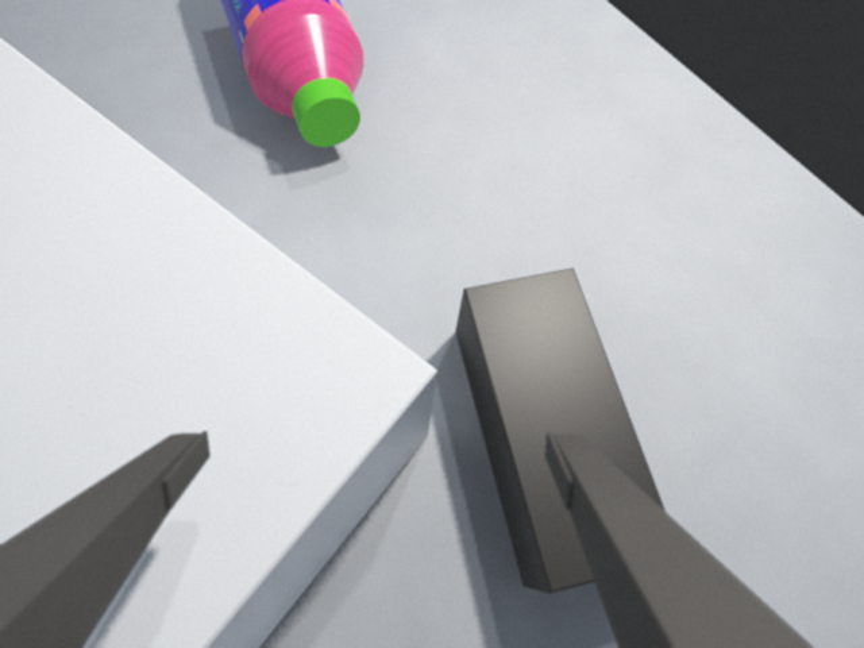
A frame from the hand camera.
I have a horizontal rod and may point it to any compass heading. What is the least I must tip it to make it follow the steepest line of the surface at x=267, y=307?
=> Roughly 0 degrees.
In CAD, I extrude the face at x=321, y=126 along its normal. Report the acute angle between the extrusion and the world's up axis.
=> Roughly 90 degrees.
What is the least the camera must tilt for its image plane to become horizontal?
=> Roughly 24 degrees.
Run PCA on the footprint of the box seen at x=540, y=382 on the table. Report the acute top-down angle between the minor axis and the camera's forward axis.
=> Roughly 77 degrees.
